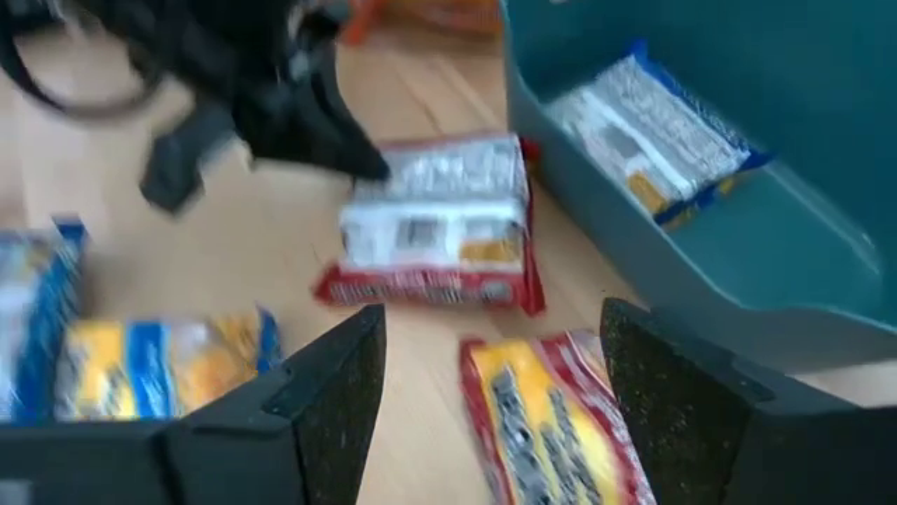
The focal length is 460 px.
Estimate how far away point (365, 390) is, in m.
0.085
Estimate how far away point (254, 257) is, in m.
0.292
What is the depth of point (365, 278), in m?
0.266
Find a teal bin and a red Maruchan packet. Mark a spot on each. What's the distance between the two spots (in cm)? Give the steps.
Teal bin: at (767, 275), depth: about 28.0 cm
Red Maruchan packet: at (437, 223), depth: about 26.5 cm
Gap in the image plane: about 20.6 cm
Depth gap = 28.0 - 26.5 = 1.5 cm
Total distance = sqrt(gap in the image plane^2 + depth gap^2) = sqrt(20.6^2 + 1.5^2) = 20.7 cm
